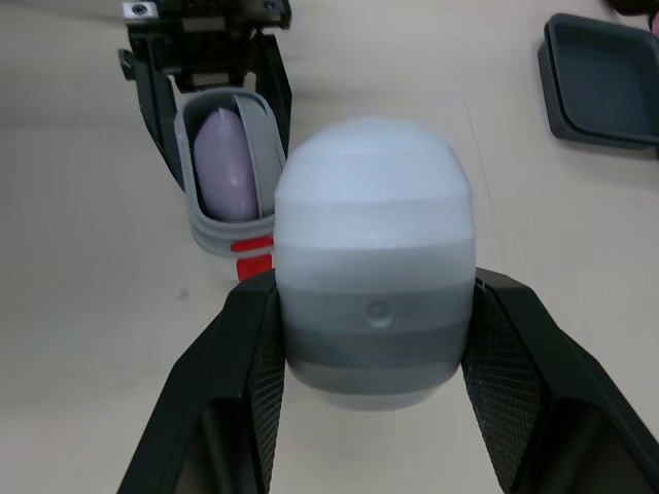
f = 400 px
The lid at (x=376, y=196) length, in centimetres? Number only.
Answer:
5.8
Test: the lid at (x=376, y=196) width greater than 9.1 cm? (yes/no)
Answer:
No
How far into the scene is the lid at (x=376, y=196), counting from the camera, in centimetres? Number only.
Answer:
7.7
